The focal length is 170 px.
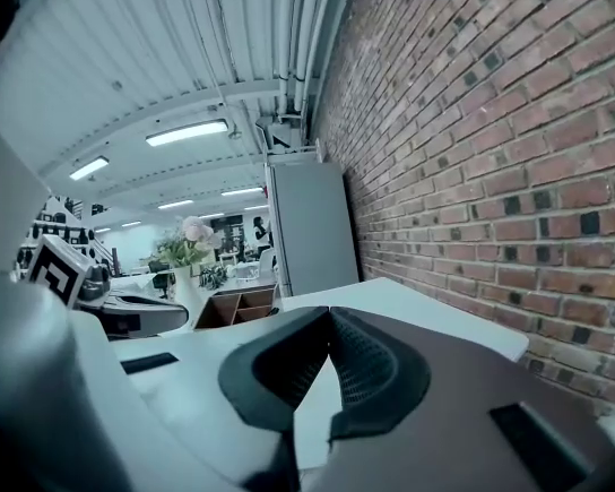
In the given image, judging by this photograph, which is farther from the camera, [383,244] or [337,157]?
[337,157]

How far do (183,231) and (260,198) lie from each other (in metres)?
3.748

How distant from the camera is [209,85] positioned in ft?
4.744

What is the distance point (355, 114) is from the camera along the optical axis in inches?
34.16

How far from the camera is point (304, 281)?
3.875 feet

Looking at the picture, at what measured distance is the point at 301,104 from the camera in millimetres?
1592

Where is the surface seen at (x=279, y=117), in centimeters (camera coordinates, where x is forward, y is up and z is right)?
(185.2, 163.3, -40.1)

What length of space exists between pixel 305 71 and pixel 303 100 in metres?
0.393

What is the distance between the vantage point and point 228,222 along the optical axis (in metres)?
4.068

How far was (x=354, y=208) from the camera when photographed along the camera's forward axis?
1229 mm

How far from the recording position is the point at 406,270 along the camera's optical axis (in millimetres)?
727

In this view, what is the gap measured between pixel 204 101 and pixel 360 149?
199.4cm

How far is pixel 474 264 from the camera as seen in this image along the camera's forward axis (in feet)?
1.200

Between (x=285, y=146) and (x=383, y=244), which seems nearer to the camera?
(x=383, y=244)

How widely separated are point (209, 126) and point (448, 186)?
2545 mm

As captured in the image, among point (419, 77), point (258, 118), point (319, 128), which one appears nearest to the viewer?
point (419, 77)

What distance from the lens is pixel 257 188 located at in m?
3.981

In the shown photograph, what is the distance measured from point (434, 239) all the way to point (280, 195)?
950 mm

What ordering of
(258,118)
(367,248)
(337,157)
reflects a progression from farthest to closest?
(258,118) > (337,157) > (367,248)

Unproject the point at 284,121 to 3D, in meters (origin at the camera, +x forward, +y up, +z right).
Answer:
(2.044, 1.718, -0.370)

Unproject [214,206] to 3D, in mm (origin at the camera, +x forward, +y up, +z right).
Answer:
(3986, 928, -2328)

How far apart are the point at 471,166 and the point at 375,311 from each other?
483 millimetres

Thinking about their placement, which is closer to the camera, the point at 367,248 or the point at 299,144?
the point at 367,248
